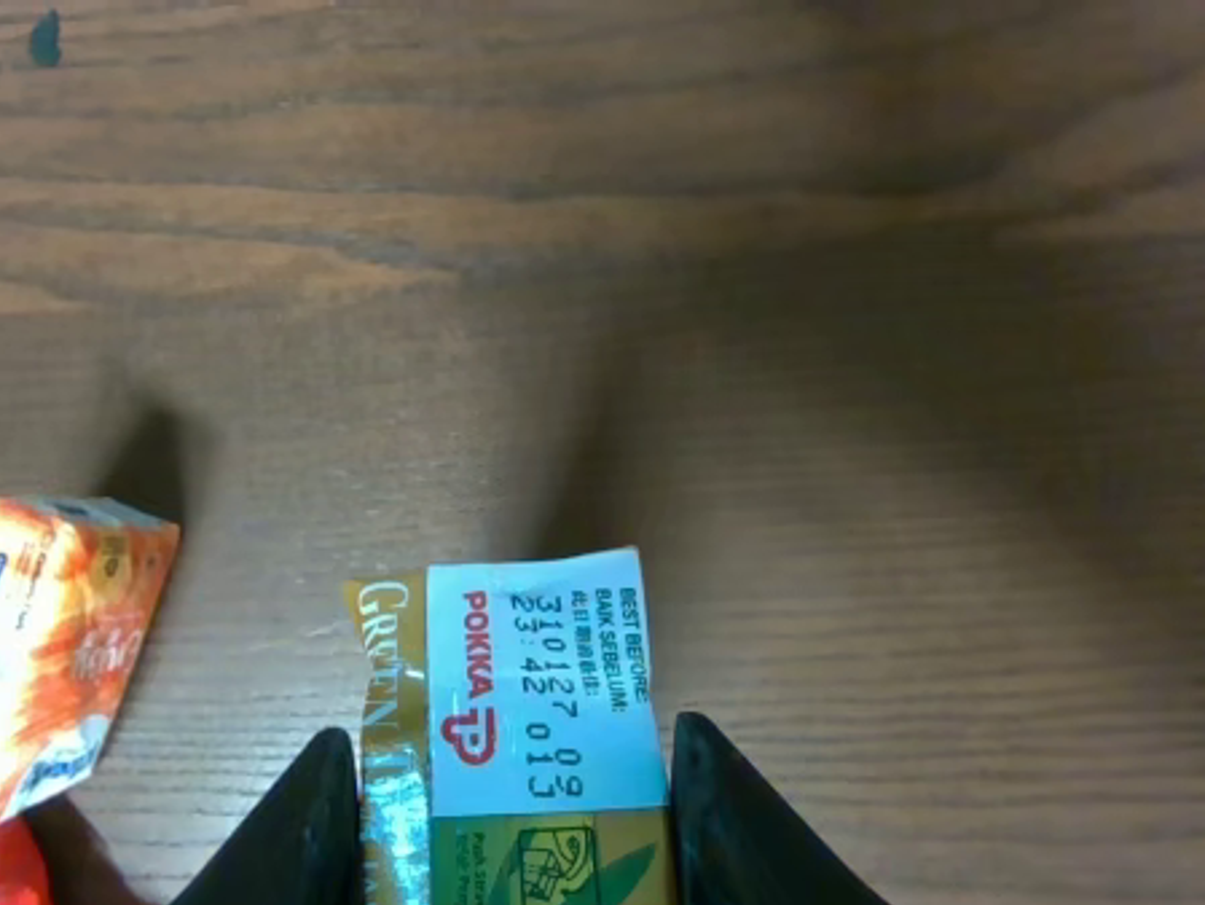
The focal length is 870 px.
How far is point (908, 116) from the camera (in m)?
0.224
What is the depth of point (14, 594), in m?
0.181
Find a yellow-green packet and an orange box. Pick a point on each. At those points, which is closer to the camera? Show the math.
Yellow-green packet: at (513, 769), depth ≈ 8.6 cm
Orange box: at (55, 600), depth ≈ 18.5 cm
Depths: 8.6 < 18.5
Closer to the camera: yellow-green packet
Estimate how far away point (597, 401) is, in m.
0.228
